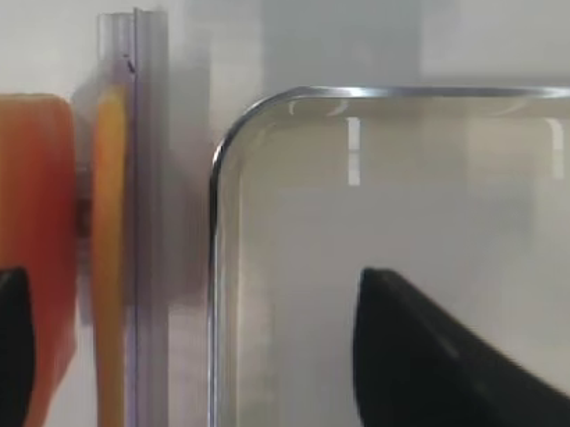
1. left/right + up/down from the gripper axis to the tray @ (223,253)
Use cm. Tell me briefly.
The gripper should go 1.1 cm right and 4.9 cm down.
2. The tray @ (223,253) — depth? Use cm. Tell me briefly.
Somewhere near 22.8 cm.
